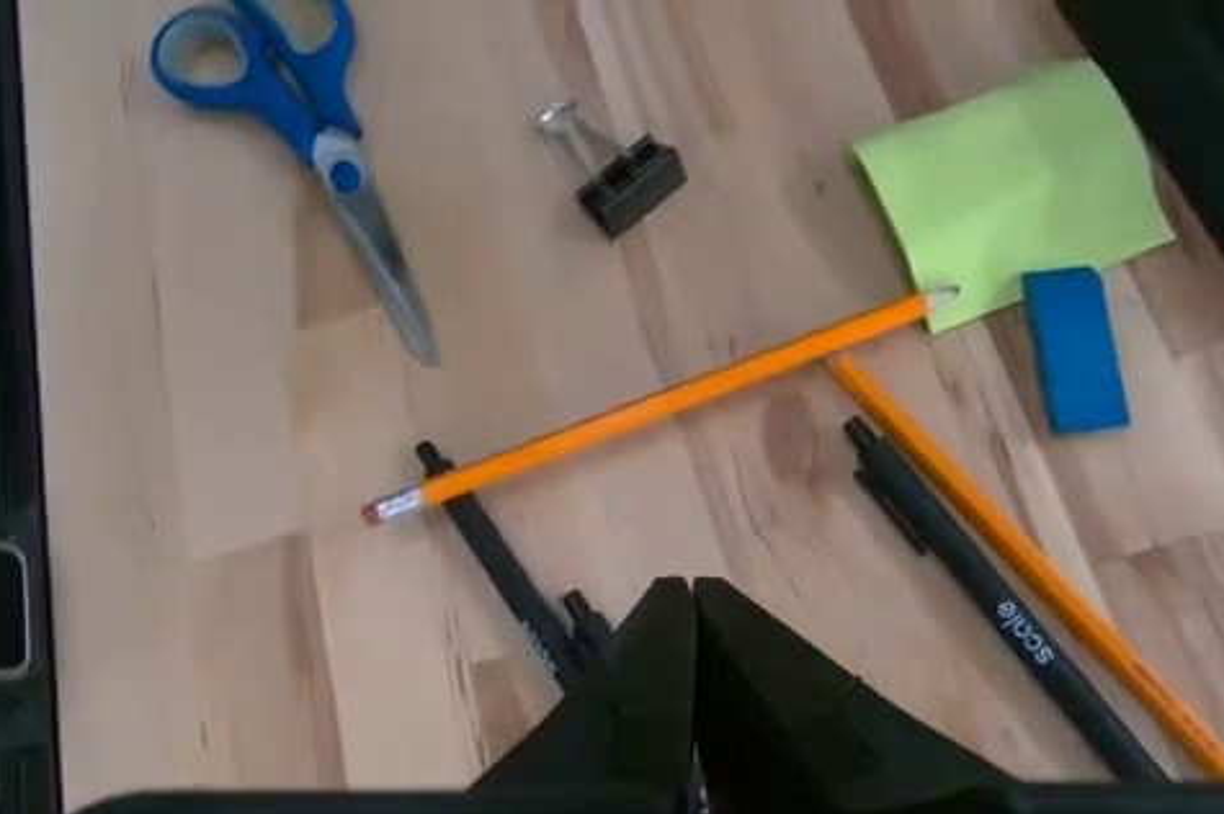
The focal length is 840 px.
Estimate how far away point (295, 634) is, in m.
0.26
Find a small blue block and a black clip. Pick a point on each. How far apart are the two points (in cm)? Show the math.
Small blue block: pixel (1080, 346), depth ≈ 23.5 cm
Black clip: pixel (619, 176), depth ≈ 27.6 cm
Gap in the image plane ≈ 14.4 cm
Depth gap = 27.6 − 23.5 = 4.1 cm
Distance = √(gap in the image plane² + depth gap²) = √(14.4² + 4.1²) = 15.0 cm
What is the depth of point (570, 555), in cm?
25.2
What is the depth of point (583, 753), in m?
0.06
